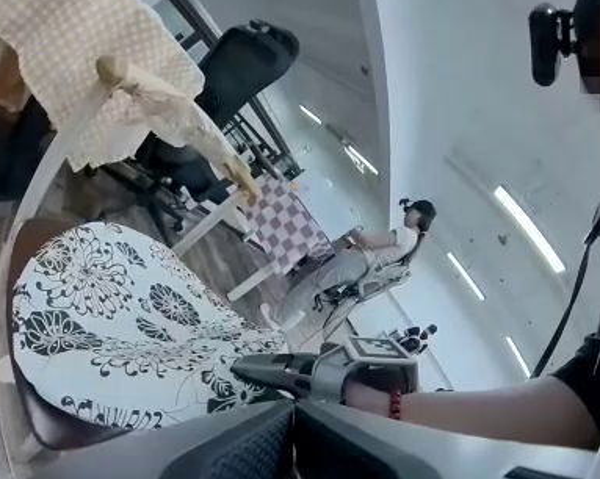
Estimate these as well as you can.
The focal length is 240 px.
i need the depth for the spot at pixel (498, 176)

Close to 304.5 cm.

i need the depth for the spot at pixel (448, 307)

Close to 487.4 cm.

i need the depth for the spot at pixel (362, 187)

Close to 547.0 cm.

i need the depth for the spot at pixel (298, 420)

Close to 8.5 cm.

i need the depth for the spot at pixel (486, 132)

Close to 282.1 cm.

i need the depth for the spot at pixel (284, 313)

Close to 183.5 cm.

